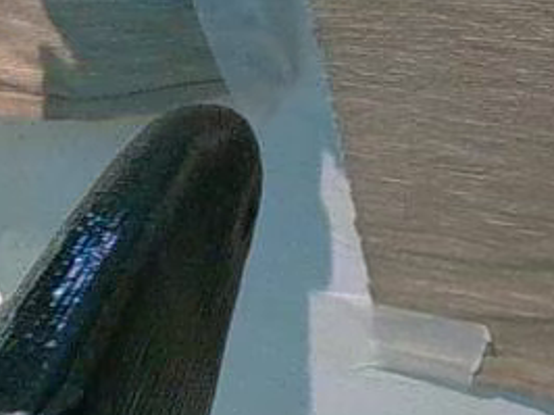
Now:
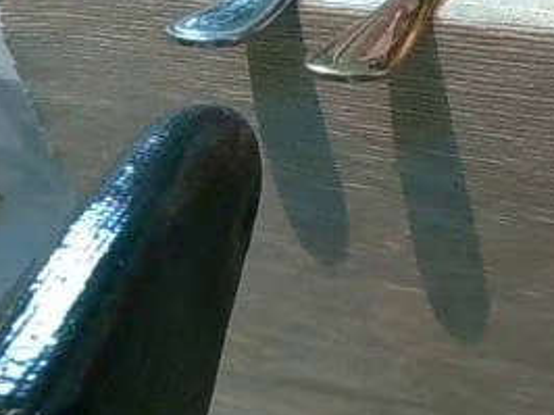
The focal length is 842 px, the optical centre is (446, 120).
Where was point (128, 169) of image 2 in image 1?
on the gripper
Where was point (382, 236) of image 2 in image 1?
out of view
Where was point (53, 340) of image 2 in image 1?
on the gripper
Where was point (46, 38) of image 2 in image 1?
out of view
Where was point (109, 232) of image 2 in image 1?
on the gripper
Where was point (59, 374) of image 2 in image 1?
on the gripper
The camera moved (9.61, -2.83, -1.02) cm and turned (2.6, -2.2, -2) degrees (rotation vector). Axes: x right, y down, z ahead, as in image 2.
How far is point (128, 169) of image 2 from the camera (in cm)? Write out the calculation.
Match in image 1: it moves with the camera, so can't triangulate
Estimated depth ≈ 8.3 cm
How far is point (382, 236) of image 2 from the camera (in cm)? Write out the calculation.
Match in image 1: out of view, so can't triangulate
Estimated depth ≈ 23.5 cm
